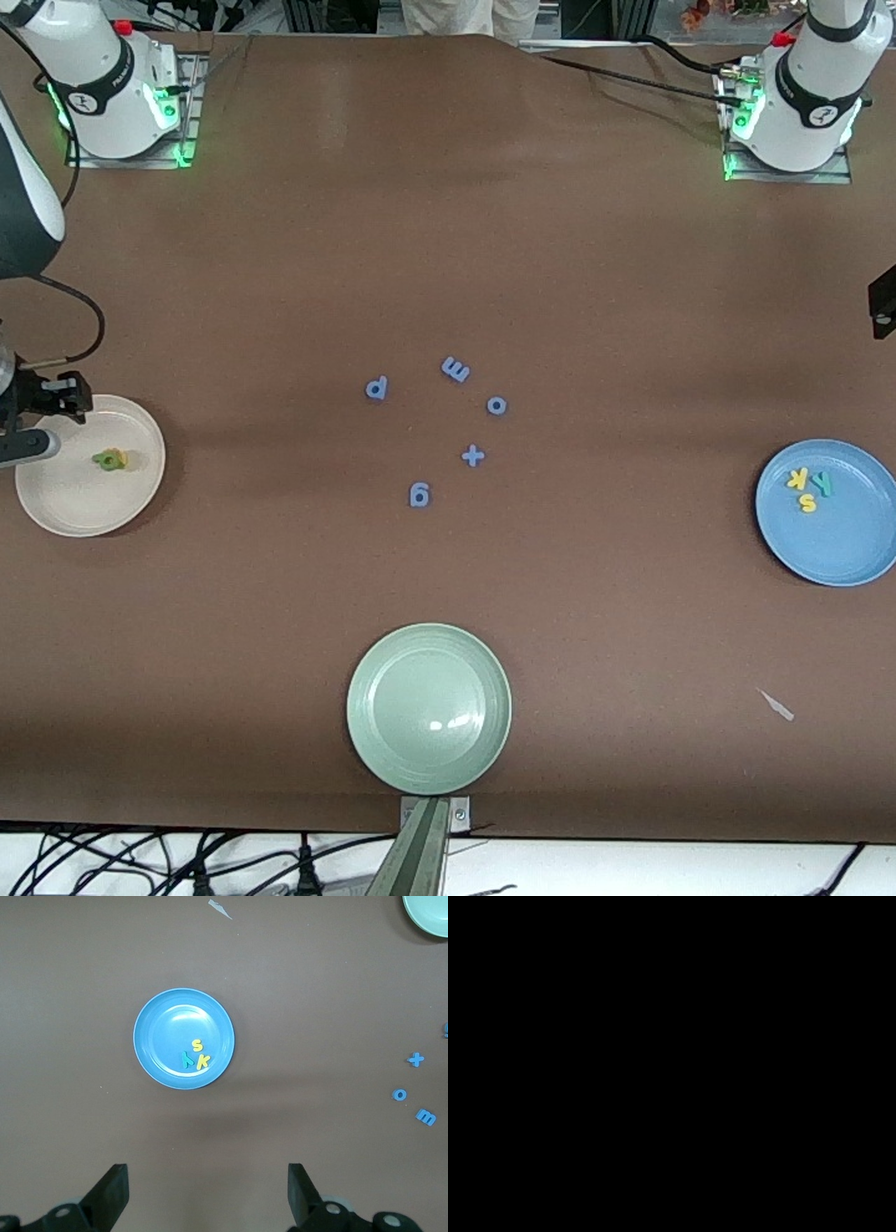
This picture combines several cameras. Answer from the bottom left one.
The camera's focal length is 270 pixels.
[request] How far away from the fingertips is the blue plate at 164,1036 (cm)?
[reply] 41.5cm
